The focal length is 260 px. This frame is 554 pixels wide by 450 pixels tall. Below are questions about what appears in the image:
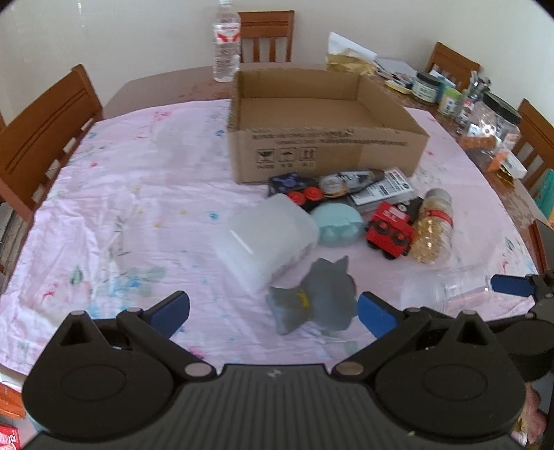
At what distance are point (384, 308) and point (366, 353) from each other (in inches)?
1.94

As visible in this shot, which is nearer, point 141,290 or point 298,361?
point 298,361

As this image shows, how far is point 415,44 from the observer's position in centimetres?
109.3

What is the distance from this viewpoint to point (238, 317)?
21.3cm

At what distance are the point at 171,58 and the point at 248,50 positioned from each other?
412 millimetres

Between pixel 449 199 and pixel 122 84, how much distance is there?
1571 millimetres

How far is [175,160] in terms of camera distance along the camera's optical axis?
13.28 inches

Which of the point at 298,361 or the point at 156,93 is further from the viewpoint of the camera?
the point at 156,93

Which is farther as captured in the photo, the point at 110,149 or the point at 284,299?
the point at 110,149

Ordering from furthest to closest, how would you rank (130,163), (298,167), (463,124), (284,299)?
(463,124), (130,163), (298,167), (284,299)

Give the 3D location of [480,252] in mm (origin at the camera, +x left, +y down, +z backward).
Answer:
(-272, 26, -258)

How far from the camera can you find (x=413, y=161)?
30.2 cm

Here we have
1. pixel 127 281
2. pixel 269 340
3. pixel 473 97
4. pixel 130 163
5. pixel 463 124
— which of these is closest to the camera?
pixel 269 340

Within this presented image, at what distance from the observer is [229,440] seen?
0.120 ft

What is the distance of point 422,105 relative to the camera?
533mm

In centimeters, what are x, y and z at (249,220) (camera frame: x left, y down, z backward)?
(2.2, -1.1, -22.7)

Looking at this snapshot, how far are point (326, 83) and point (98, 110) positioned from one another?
1.855 ft

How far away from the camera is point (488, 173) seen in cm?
37.4

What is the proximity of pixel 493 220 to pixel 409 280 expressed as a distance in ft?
0.738

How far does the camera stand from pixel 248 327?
0.208m

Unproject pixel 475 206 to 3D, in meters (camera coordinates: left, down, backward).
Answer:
(-0.312, -0.040, -0.308)

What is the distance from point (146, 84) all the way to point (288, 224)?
0.638 metres

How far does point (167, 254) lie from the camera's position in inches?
9.76
